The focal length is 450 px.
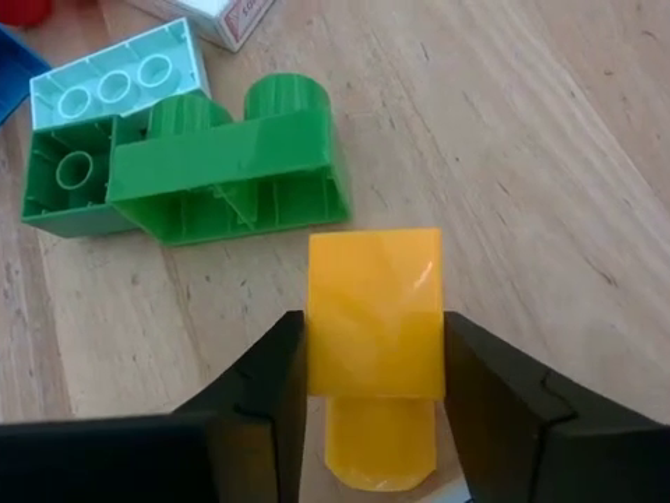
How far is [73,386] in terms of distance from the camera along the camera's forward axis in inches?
5.64

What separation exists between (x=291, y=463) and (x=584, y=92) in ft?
0.436

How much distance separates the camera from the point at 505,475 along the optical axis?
0.232ft

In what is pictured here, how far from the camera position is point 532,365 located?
0.246ft

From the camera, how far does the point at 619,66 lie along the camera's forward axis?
136 mm

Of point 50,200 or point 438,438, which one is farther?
point 50,200

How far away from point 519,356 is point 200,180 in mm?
86

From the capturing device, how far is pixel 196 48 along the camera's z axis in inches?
6.16

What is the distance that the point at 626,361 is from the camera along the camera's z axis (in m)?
0.115

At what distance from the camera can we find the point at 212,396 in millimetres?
64

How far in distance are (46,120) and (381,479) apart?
0.160 metres

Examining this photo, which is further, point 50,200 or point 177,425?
point 50,200

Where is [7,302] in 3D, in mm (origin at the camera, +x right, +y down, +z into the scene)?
(-115, 18, 157)

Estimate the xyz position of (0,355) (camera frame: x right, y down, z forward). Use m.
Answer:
(-0.114, 0.036, 0.152)

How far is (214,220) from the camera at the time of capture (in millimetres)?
142

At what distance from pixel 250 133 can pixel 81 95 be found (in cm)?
8.4
